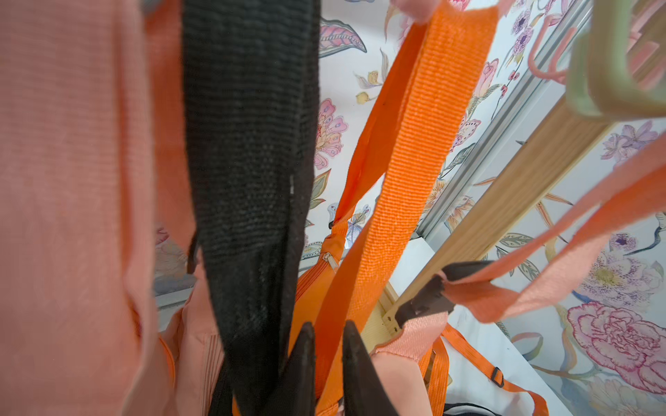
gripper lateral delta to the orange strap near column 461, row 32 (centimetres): right by 4
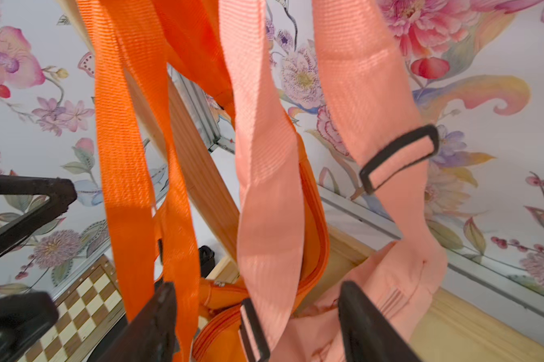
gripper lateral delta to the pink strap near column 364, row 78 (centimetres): right by 4
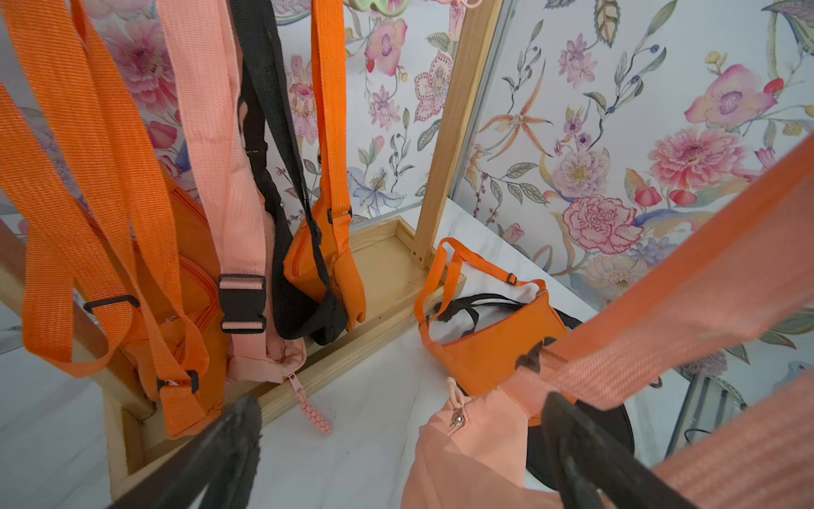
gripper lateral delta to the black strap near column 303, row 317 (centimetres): left by 13
